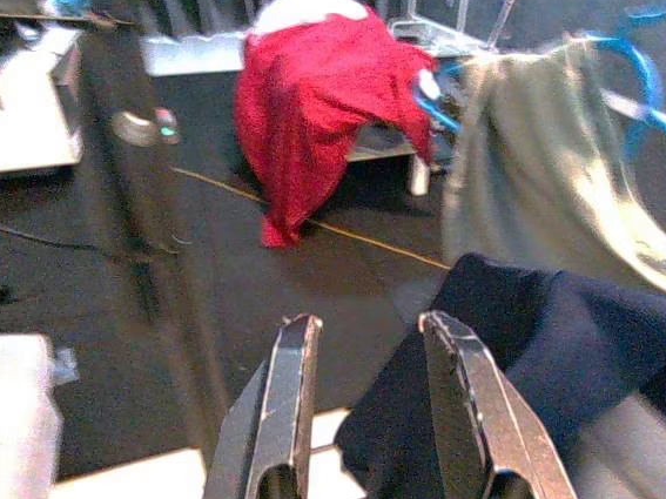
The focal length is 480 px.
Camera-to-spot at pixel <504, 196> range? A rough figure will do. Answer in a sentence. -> The distance from the camera to the spot at pixel <504, 196> is 320 mm.
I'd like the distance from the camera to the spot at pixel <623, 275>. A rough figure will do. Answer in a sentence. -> From the viewpoint of this photo, the spot at pixel <623, 275> is 260 mm away.
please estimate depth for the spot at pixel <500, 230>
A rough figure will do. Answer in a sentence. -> From the viewpoint of this photo, the spot at pixel <500, 230> is 324 mm away.
